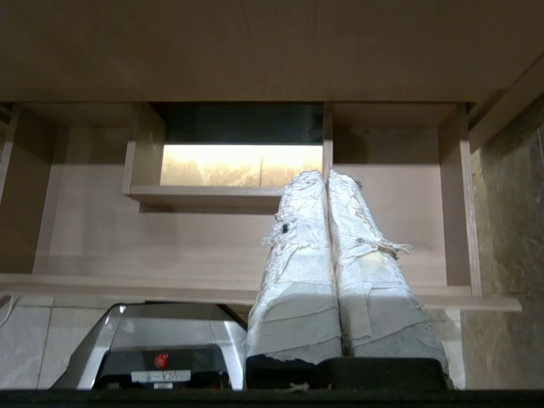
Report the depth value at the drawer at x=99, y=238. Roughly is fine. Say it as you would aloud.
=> Eighty-six centimetres
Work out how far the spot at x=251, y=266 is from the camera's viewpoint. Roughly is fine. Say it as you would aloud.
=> Eighty-one centimetres
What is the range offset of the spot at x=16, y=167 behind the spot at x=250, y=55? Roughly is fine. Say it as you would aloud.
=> Twenty-four centimetres
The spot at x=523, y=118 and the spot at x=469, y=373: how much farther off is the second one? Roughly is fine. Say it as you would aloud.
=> Twenty-four centimetres
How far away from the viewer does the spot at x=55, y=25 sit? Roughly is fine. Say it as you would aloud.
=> Fifty-one centimetres
